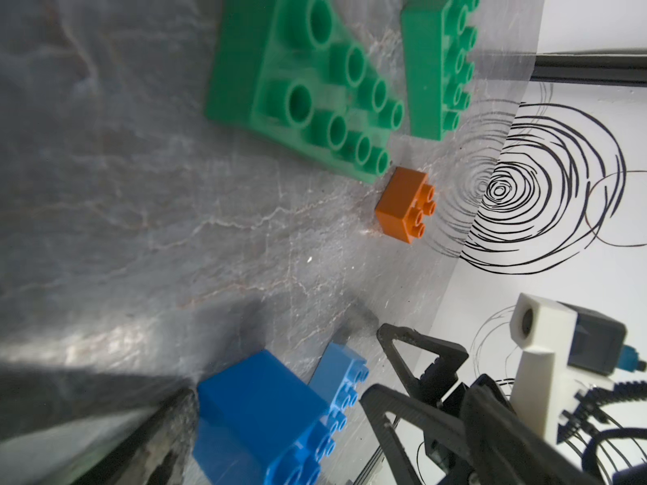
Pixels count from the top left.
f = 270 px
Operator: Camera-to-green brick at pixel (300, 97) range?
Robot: 0.063 m
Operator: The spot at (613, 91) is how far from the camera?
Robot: 0.463 m
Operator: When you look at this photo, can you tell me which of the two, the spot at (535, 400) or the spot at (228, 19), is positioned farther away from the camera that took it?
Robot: The spot at (535, 400)
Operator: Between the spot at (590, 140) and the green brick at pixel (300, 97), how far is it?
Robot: 0.647 m
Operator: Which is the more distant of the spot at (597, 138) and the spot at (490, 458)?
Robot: The spot at (597, 138)
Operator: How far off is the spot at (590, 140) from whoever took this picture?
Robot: 0.474 m
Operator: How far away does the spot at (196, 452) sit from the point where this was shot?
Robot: 0.100 m
